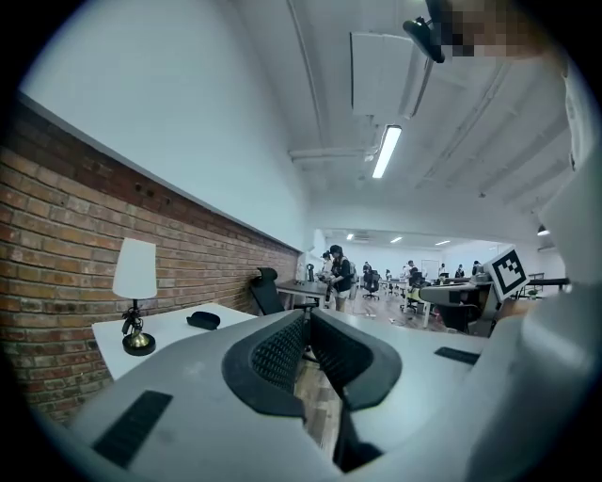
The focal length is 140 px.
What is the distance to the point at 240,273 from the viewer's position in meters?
1.345

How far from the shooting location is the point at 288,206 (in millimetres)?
2209

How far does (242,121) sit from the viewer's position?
37.16 inches

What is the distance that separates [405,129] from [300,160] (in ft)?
6.034

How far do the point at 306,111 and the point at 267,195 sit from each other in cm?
143.7

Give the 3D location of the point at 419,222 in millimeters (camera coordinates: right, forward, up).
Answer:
(2854, 2926, 435)

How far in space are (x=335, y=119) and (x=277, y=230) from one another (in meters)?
1.976

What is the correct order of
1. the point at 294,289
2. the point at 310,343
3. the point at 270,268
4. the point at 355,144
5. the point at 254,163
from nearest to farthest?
the point at 310,343
the point at 254,163
the point at 270,268
the point at 294,289
the point at 355,144

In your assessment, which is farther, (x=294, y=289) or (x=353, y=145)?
(x=353, y=145)

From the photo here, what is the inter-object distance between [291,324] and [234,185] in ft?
3.825

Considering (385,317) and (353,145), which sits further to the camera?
(385,317)

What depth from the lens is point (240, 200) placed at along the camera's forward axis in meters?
1.093

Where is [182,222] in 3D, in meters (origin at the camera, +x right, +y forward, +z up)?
(-0.759, 0.733, 0.111)

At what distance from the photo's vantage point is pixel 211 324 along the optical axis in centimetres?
55.2

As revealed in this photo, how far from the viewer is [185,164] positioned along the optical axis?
581mm

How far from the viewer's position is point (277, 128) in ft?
5.234

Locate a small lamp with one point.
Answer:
(134,283)

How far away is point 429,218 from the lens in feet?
9.411
